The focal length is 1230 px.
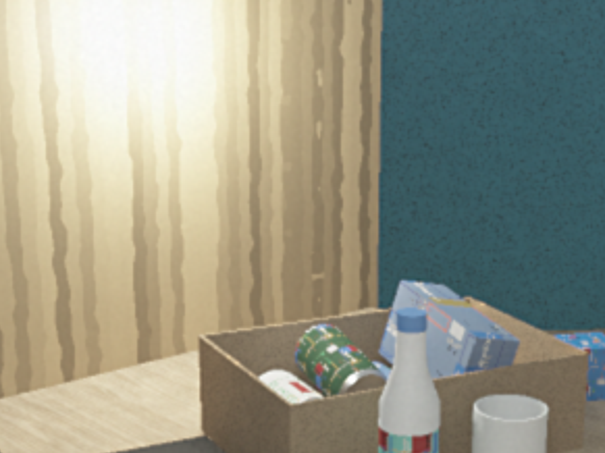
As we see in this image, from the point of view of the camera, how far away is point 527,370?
1.366 m

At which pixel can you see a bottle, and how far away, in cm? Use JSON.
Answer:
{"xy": [408, 437], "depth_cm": 117.4}

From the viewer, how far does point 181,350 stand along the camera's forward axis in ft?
5.848

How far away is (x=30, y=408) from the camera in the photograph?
5.183ft

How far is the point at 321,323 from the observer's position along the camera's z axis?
1537 mm

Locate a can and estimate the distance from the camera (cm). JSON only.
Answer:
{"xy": [335, 362], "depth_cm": 139.7}

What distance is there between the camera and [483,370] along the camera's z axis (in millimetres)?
1342

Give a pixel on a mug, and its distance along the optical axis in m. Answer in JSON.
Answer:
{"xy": [508, 449], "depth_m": 1.266}

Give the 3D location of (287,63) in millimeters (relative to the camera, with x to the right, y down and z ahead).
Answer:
(-19, -234, 1820)

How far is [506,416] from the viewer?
1.339m

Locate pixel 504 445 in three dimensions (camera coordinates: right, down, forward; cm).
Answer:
(21.0, 23.0, 126.6)

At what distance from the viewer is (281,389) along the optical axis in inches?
56.00

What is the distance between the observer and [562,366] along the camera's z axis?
4.551 ft
